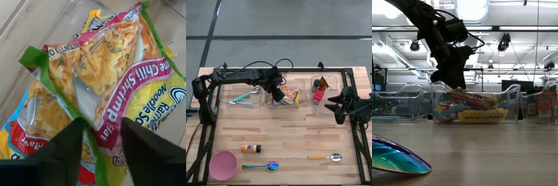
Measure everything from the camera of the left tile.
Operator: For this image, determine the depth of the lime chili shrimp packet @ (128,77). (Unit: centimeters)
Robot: That's 11.7 cm.
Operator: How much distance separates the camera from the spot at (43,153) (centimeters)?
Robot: About 6.0 cm.
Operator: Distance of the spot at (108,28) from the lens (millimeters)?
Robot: Somewhere near 126 mm.
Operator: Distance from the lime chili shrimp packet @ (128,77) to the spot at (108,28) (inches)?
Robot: Estimated: 1.6 in.
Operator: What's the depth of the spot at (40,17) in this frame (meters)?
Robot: Close to 0.203 m.
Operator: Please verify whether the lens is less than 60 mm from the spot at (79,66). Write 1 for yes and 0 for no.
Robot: 0
